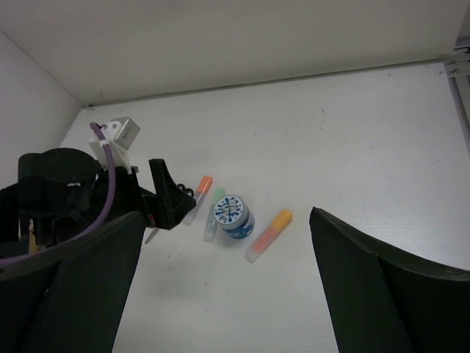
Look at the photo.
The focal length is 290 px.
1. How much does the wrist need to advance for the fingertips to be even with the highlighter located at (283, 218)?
21.6 cm.
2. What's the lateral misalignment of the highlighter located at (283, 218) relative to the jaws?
Right: 9.6 cm.
